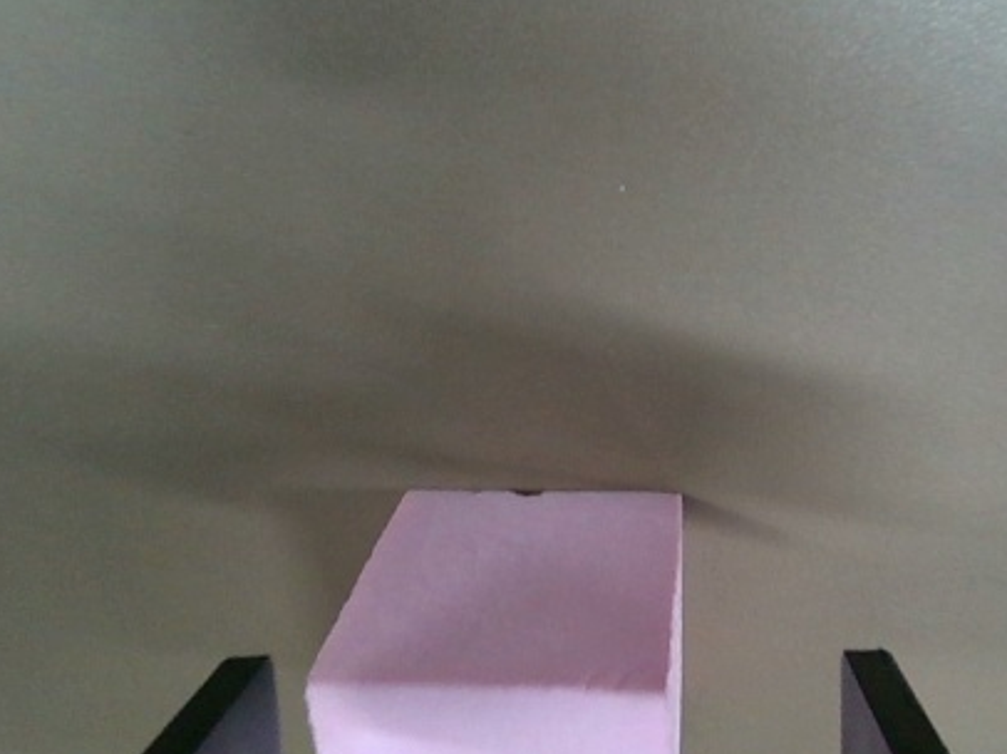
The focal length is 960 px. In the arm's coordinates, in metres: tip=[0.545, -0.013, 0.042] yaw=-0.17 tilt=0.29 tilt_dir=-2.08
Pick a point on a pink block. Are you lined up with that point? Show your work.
Pink block: pixel (502, 698)
Where the gripper would land: (563, 665)
Offset right in the picture ≈ -0.008 m
Offset up in the picture ≈ 0.003 m
Picture right, in the arm's axes = (cos(yaw), sin(yaw)) = (cos(-0.17), sin(-0.17)) = (0.986, -0.169)
Picture up, in the arm's axes = (-sin(yaw), cos(yaw)) = (0.169, 0.986)
Move = offset right * picture right + offset up * picture up = -0.008 * (0.986, -0.169) + 0.003 * (0.169, 0.986) = (-0.007, 0.004) m
Target = tip + move = (0.545, -0.013) + (-0.007, 0.004) = (0.538, -0.009) m
Distance to move = sqrt((-0.007)^2 + 0.004^2) = 0.008 m
Lined up (within 0.02 m)? 0.008 < 0.02, so yes
